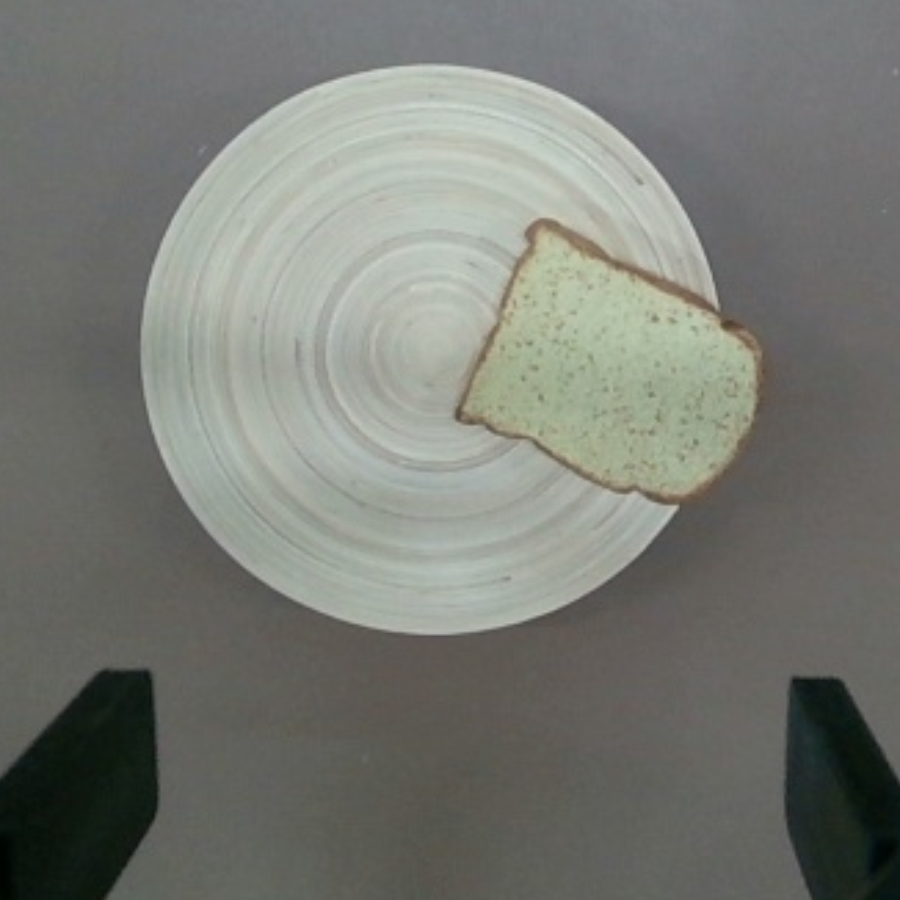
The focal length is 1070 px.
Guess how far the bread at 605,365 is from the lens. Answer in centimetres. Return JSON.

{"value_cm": 55}

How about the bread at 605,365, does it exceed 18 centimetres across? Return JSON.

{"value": false}

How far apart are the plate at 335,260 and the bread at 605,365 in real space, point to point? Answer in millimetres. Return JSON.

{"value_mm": 154}

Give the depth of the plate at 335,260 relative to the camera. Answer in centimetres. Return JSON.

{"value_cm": 57}

